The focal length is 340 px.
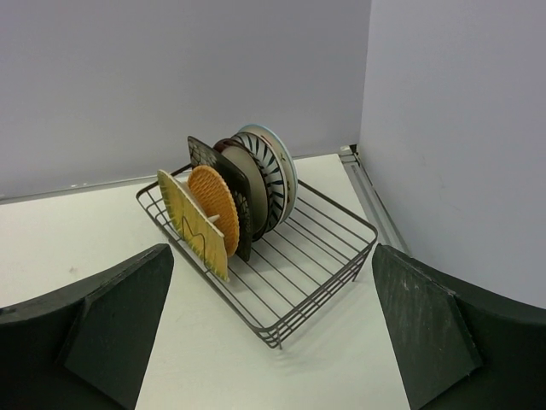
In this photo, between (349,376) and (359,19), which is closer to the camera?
(349,376)

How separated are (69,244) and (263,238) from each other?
427 millimetres

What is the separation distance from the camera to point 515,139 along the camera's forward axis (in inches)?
13.93

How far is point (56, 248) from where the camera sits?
0.721 m

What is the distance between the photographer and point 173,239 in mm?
679

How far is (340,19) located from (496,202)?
1.601 ft

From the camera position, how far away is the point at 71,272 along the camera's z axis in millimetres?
667

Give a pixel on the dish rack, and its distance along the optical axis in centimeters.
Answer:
(329, 248), 64.7 centimeters

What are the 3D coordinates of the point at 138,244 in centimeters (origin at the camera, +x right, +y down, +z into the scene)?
(-27.3, 8.5, 69.8)

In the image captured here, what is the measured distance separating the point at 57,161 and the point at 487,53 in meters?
0.914

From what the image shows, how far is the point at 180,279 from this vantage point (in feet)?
2.063

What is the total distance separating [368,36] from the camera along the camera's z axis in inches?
28.01

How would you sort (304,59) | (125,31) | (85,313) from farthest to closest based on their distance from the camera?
1. (304,59)
2. (125,31)
3. (85,313)

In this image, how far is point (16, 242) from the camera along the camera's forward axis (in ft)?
2.451

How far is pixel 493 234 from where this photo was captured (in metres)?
0.412

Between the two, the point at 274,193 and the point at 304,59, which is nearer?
the point at 274,193

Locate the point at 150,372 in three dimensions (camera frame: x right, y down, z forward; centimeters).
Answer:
(-18.2, 25.8, 50.8)

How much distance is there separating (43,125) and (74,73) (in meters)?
0.168
